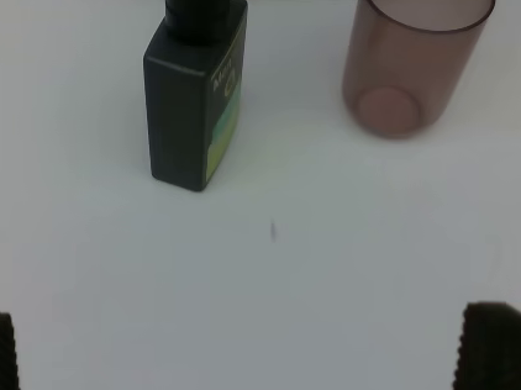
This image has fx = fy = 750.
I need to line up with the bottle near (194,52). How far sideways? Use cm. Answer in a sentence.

The lateral move that lines the hand up with the bottle near (194,52) is 1.2 cm to the left.

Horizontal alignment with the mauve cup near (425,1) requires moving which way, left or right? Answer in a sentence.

With respect to the fingers, the mauve cup near (425,1) is located on the right.

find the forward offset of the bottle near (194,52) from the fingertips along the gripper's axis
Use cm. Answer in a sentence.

In the pointing direction, the distance still to close between the jaws and the bottle near (194,52) is 23.3 cm.

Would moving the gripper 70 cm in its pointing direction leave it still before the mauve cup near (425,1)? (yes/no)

no

